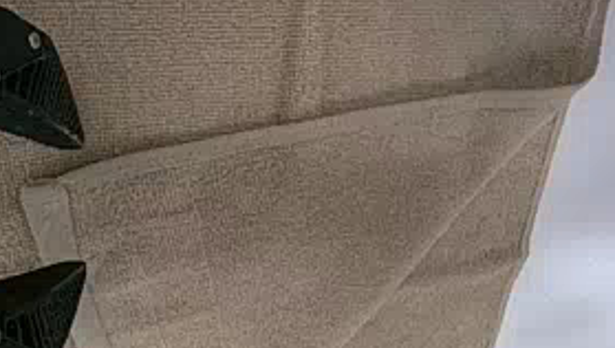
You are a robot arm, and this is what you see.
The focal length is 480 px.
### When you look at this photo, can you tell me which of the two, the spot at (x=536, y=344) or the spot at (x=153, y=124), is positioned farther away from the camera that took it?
The spot at (x=536, y=344) is the more distant one.

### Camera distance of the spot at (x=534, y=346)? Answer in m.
About 0.393 meters from the camera.

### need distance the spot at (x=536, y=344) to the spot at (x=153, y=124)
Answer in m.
About 0.349 meters.

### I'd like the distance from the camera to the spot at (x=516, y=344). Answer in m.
That's 0.382 meters.

